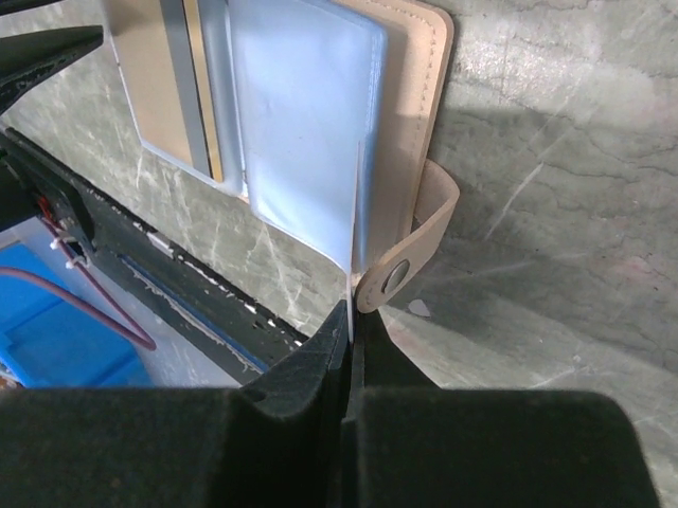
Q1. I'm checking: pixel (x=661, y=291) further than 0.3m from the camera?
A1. nope

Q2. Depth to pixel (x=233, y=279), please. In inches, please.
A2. about 11in

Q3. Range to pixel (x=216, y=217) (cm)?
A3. about 25cm

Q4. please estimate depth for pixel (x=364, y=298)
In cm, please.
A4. about 12cm

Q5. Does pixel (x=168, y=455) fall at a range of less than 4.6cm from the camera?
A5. yep

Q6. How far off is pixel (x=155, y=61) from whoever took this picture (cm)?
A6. about 19cm

